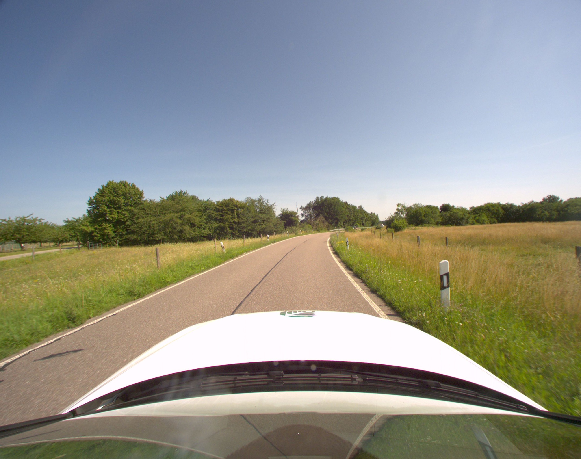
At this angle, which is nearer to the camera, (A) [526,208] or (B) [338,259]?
(B) [338,259]

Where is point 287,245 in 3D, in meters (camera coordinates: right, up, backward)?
(-0.60, -1.55, -19.47)

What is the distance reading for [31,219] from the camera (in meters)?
38.5

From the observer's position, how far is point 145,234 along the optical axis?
4126cm

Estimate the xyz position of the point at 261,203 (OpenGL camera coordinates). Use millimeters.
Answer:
(-8544, 6298, -55435)

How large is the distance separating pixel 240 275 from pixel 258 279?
1.10 m

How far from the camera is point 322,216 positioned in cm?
7701

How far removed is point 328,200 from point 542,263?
236 ft

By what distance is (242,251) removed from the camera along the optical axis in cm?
1474

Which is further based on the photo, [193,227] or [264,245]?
[193,227]

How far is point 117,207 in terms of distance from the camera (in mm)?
40420

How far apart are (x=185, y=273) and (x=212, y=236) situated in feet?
136

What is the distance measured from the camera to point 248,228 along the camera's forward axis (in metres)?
48.9

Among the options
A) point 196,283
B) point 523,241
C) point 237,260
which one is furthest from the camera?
point 523,241

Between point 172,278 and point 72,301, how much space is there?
307 cm

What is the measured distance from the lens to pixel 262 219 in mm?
50347

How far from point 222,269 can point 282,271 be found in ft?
9.33

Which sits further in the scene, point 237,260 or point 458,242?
point 458,242

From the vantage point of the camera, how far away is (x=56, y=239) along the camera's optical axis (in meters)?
48.1

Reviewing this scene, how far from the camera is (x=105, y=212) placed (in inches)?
1475

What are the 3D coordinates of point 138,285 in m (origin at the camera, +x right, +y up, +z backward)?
(-4.23, -1.54, -5.90)

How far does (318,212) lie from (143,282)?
7221 centimetres

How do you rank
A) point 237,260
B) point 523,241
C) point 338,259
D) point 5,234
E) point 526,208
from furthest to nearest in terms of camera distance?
point 526,208 > point 5,234 > point 523,241 > point 237,260 > point 338,259
